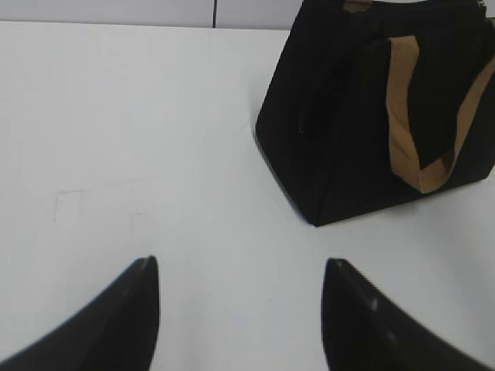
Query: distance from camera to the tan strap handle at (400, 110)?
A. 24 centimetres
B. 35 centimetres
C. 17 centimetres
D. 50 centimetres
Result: B.
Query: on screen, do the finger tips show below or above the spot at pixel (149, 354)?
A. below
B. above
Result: B.
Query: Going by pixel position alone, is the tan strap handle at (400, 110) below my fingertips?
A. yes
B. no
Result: B.
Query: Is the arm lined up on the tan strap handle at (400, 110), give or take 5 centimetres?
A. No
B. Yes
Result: A.
